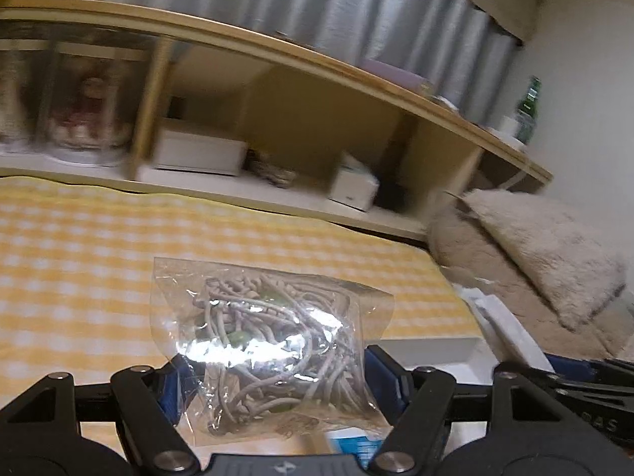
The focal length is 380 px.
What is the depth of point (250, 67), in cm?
62.7
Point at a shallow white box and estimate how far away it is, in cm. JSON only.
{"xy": [185, 147], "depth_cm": 65.8}
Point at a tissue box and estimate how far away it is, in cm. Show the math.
Pixel: (353, 188)
Opposite edges: (335, 175), (377, 190)
Size in pixels = √((377 − 335)² + (190 − 175)²) = 45 px
Real size ≈ 9.6 cm
Depth = focal length × real size ÷ size in pixels = 380 × 9.6 ÷ 45 = 81.1 cm
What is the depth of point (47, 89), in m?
0.528
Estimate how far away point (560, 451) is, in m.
0.052
